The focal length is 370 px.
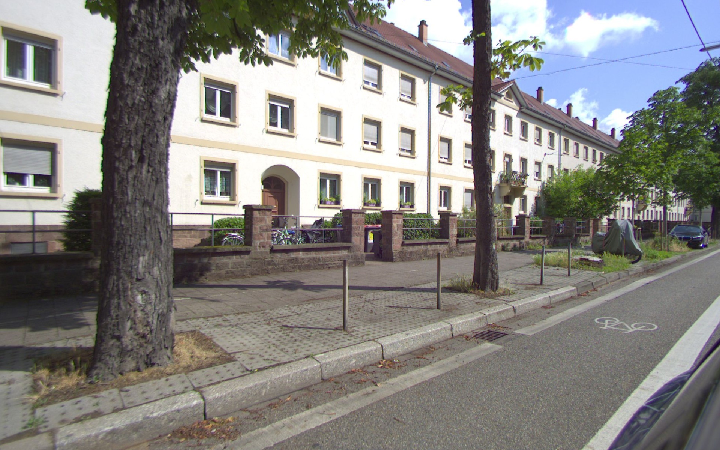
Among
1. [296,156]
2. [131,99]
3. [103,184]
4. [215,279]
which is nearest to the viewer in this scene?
[131,99]

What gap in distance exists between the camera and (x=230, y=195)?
1474 centimetres

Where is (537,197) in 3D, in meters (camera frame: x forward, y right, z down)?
(32.38, 15.86, -1.92)

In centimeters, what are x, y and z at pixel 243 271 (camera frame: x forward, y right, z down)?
(852, -255, 113)

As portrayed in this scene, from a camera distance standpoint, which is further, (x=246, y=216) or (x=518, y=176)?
(x=518, y=176)

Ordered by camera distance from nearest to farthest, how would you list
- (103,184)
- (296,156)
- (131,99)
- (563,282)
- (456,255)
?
1. (131,99)
2. (563,282)
3. (103,184)
4. (456,255)
5. (296,156)

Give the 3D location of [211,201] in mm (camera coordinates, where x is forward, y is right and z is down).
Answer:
(13983, -5387, -700)

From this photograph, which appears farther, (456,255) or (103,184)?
(456,255)

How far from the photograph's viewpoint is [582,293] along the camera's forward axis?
8.33 metres

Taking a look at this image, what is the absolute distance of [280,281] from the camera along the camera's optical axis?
8.10m

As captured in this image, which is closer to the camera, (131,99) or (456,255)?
(131,99)

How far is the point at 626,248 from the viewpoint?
13066 mm

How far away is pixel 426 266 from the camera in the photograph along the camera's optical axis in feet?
35.5

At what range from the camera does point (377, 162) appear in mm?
19610

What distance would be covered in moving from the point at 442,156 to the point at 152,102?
21.9m

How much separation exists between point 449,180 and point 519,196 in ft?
31.2

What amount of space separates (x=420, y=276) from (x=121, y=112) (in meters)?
7.24

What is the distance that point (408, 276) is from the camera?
29.5 ft

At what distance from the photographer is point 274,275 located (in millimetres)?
8710

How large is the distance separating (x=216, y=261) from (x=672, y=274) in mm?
12937

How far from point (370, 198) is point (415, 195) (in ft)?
11.2

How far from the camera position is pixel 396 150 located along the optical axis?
20.6m

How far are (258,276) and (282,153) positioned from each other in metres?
8.56
